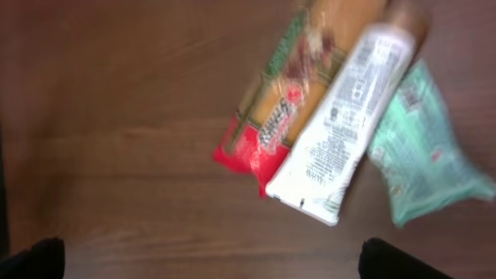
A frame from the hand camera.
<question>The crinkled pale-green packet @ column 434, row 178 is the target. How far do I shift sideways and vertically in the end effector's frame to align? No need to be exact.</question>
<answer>right: 20 cm, then down: 7 cm</answer>
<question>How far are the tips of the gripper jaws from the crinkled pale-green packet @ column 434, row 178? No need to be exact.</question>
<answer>27 cm</answer>
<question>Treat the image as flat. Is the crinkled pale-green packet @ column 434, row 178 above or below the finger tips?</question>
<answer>above</answer>
